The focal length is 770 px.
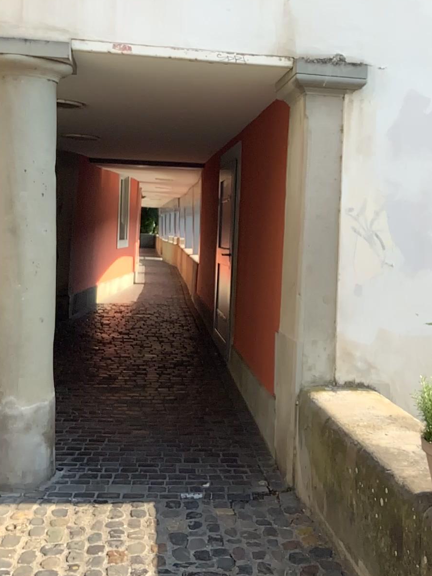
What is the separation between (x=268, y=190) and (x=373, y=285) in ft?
3.78

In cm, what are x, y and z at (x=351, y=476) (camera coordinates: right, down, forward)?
(55, 77, 316)

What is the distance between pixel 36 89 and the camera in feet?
12.8

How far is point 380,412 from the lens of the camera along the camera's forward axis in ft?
11.8

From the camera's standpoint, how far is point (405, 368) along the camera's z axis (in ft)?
13.5

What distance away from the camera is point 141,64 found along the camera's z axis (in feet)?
13.5

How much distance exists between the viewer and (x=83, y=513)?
147 inches

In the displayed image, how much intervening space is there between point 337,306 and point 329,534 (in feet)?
3.87

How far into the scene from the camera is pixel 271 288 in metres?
4.80

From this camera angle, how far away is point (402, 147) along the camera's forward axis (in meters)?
4.08

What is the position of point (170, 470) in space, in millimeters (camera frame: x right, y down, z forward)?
(-247, 1001, 4363)

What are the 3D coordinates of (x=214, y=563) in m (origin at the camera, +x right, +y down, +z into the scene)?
(-0.01, 1.13, 3.26)

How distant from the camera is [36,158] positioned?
3.92 m

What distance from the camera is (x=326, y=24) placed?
399cm
